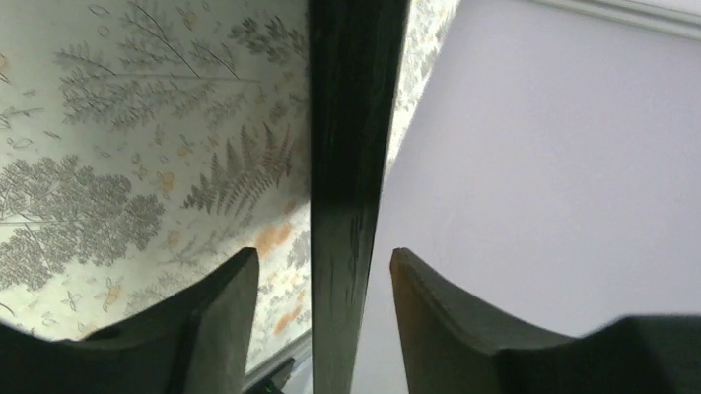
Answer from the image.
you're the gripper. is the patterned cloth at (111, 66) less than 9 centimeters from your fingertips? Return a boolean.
false
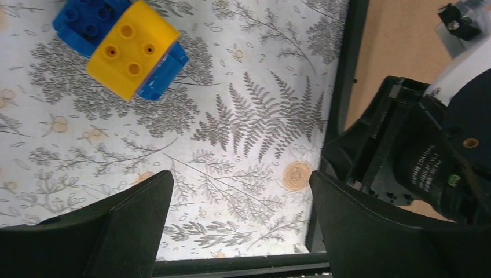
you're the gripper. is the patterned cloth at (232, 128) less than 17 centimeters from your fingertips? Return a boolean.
true
